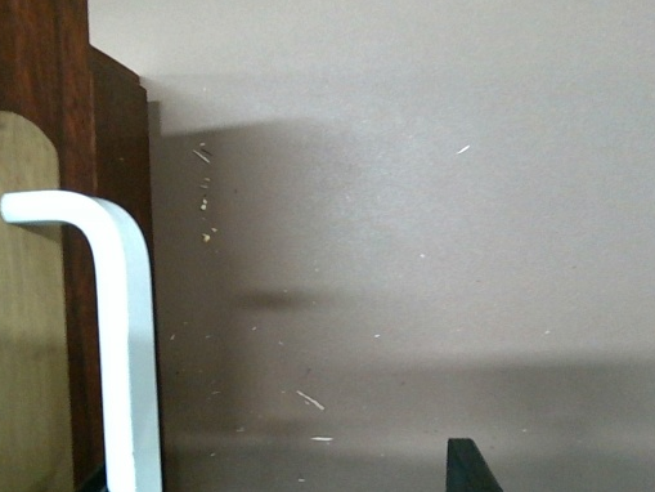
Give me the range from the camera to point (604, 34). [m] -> 0.234 meters
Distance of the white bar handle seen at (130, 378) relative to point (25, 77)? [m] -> 0.095 meters
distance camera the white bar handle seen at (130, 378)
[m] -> 0.117 meters
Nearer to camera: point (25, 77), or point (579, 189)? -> Point (25, 77)
